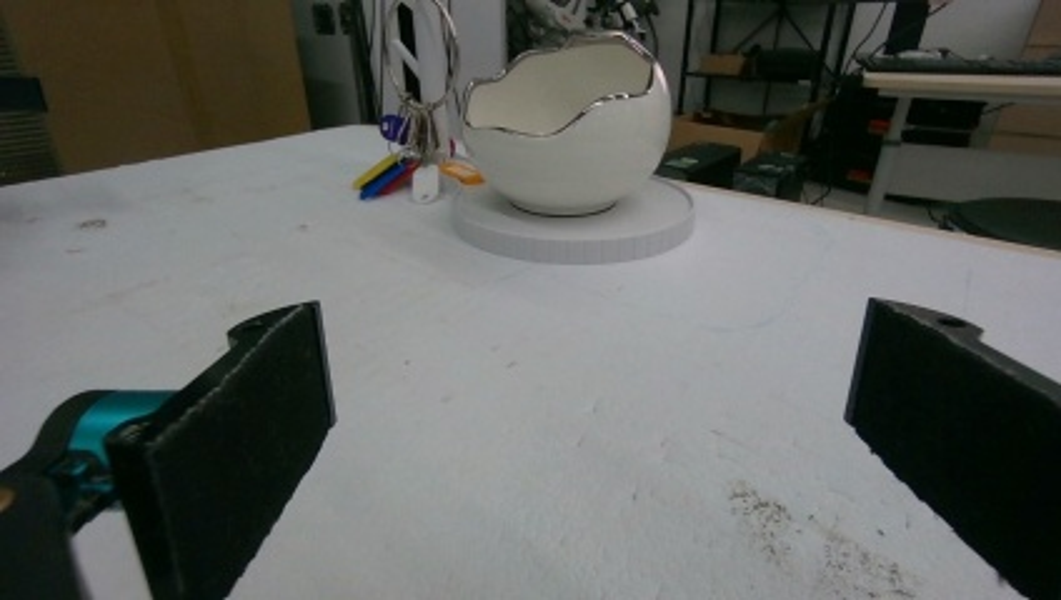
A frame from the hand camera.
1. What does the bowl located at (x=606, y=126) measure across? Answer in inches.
I'd put it at 5 inches.
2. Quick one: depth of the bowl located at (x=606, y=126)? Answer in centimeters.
The bowl located at (x=606, y=126) sits about 30 centimeters away.
